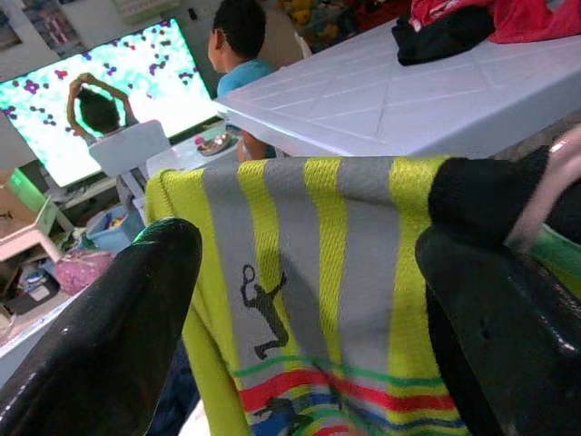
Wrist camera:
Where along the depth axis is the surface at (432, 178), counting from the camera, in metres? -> 0.095
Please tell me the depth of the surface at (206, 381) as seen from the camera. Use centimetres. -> 20.2
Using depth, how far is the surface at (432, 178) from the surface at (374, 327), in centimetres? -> 6.5
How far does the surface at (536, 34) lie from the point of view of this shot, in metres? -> 0.494
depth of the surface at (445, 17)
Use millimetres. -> 588
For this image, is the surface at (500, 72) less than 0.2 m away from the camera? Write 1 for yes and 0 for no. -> 0
